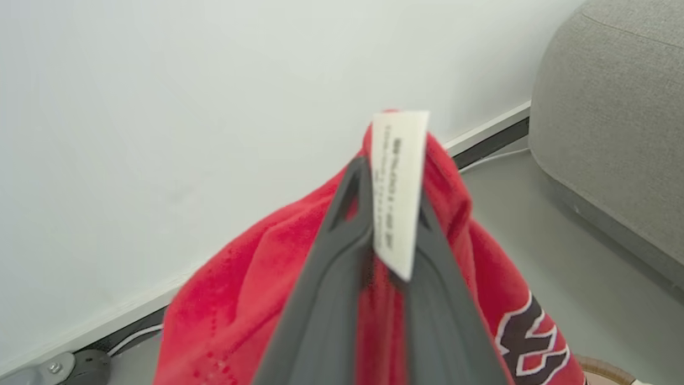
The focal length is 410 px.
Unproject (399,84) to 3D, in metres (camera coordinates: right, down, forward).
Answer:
(0.079, -0.148, 0.546)

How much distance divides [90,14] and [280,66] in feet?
0.611

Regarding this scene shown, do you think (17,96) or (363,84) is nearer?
(17,96)

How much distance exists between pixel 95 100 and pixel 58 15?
8.3 cm

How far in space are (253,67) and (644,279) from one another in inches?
20.88

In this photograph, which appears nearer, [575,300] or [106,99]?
[106,99]

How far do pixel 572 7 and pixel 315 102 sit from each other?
448 millimetres

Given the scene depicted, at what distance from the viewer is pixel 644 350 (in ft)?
1.427

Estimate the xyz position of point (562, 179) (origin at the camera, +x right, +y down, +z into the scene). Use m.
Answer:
(0.276, -0.016, 0.497)

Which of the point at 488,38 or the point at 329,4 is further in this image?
the point at 488,38

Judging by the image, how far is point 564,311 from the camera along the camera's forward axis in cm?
48.6

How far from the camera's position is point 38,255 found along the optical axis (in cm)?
46.2

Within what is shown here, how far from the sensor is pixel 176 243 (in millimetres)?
536

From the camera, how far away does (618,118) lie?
385mm

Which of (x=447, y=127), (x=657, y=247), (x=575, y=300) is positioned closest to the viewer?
(x=657, y=247)

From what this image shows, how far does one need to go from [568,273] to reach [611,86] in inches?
9.88

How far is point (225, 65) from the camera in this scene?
43.2cm

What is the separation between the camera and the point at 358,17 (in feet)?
1.518

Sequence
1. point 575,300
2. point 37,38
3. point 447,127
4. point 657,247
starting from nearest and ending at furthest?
1. point 37,38
2. point 657,247
3. point 575,300
4. point 447,127

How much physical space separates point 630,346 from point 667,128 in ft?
0.816

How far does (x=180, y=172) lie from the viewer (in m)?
0.481

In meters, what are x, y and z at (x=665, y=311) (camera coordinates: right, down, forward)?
(0.370, 0.138, 0.455)

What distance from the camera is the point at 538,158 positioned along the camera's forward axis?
0.526 metres
